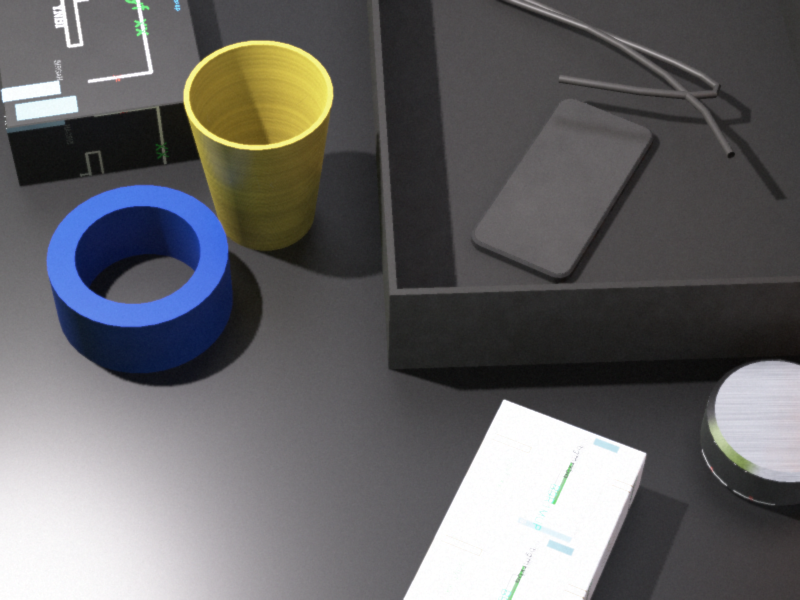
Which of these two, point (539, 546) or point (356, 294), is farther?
point (356, 294)

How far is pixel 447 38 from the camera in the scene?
1268mm

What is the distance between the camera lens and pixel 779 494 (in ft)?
3.386

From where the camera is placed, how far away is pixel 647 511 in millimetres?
1044

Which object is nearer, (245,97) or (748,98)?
(245,97)

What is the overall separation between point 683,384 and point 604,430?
0.199 feet

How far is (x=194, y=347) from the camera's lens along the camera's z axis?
1096 mm

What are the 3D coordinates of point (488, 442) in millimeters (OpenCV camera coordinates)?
(50, 81, 1027)

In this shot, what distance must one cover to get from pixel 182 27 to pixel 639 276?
343 millimetres

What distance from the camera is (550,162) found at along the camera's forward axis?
3.900 feet

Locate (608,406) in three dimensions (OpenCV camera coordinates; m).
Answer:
(0.126, 0.064, 1.087)

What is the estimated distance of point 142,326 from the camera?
1.059m

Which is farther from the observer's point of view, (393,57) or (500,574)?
(393,57)

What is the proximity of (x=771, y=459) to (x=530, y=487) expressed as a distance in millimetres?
140

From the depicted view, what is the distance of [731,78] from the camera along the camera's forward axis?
1.249 metres

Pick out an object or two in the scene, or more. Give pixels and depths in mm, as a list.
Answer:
- phone (562, 190): 1174 mm

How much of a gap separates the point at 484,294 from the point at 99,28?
0.337 meters

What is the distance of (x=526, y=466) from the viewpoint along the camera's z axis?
1.018m
